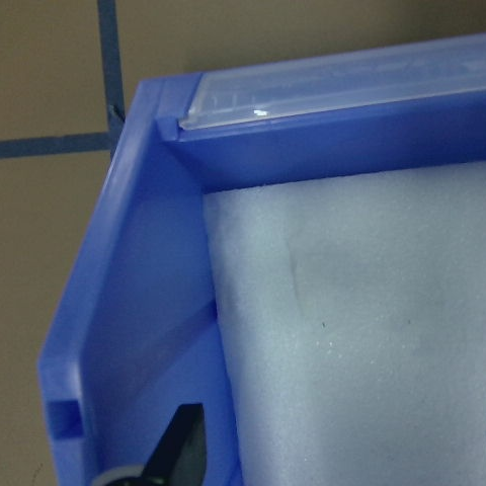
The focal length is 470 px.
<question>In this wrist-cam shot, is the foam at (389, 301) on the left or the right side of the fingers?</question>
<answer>right</answer>
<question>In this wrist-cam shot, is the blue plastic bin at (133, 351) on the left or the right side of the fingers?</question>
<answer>left</answer>
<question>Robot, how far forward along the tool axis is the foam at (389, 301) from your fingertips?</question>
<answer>66 mm</answer>
